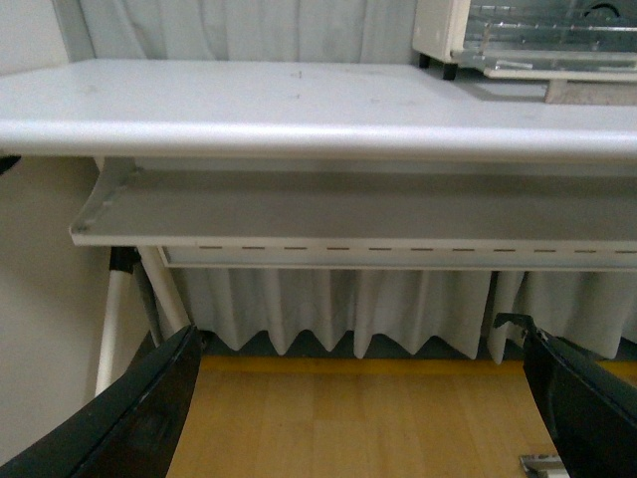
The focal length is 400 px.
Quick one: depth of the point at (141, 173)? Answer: The depth is 28.6in.
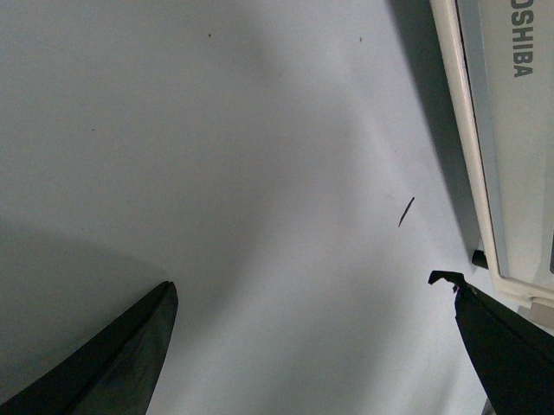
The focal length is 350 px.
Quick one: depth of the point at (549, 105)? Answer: The depth is 5.3in.
